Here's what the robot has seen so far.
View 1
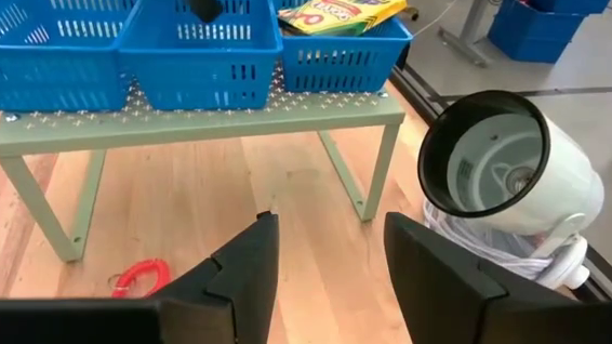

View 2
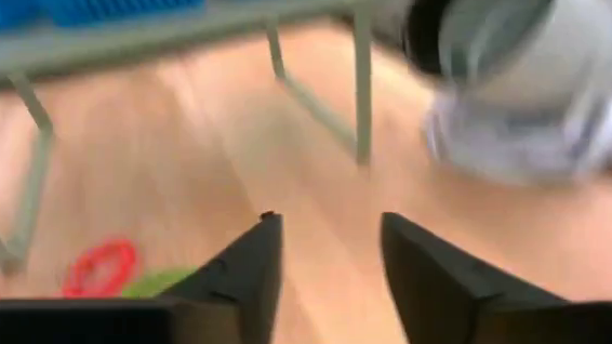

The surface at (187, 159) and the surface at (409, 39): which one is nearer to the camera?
the surface at (409, 39)
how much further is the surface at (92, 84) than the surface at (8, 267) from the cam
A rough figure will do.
approximately 0.26 m
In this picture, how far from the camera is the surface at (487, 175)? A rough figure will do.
approximately 0.32 m
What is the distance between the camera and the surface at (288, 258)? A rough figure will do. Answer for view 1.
approximately 0.36 m
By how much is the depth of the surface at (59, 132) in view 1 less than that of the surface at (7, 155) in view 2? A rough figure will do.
0.13 m
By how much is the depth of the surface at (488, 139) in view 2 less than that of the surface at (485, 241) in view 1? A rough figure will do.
0.05 m
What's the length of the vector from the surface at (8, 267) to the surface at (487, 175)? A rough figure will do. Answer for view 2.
approximately 0.40 m
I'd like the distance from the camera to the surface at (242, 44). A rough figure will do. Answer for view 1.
approximately 0.37 m
